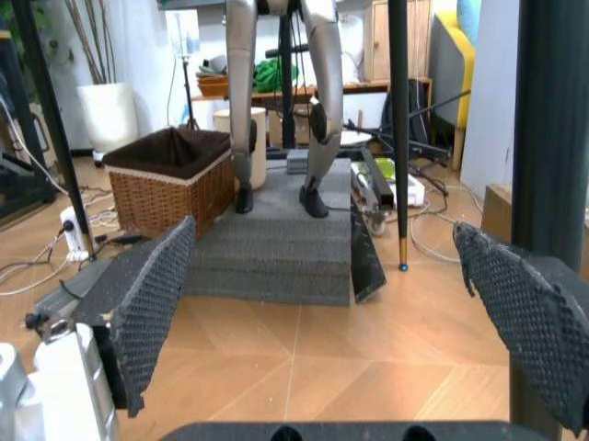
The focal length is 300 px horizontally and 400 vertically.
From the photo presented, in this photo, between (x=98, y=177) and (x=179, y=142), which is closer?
(x=179, y=142)

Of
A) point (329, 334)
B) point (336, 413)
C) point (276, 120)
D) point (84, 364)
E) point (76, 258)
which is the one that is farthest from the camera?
point (276, 120)

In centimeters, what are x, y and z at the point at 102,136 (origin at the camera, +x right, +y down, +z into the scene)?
(-147.8, -49.1, 226.6)

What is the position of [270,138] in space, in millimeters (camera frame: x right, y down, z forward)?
(-162, -431, 2052)

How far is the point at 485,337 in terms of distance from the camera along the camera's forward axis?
740mm

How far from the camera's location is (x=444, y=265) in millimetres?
997

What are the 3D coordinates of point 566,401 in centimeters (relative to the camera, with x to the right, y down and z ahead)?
(7.1, 3.5, 7.7)

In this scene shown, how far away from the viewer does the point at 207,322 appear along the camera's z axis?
856 mm

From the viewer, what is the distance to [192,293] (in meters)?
0.963

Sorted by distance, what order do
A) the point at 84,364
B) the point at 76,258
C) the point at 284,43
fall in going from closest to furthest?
the point at 84,364 → the point at 76,258 → the point at 284,43

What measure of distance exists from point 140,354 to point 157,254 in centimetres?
2.2

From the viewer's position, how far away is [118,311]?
0.071 metres

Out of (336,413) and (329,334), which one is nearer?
(336,413)

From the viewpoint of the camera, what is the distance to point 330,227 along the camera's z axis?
1027mm

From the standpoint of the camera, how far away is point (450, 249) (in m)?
1.083

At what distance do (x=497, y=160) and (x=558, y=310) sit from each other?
4.925 feet

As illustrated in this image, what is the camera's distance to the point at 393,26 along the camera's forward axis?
77.7 cm

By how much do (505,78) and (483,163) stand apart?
309mm

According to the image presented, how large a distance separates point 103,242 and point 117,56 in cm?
180.4

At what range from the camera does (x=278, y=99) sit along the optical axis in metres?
2.120

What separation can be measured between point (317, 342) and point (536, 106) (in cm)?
64.9

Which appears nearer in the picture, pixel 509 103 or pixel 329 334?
pixel 329 334

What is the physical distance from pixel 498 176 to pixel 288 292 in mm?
1050
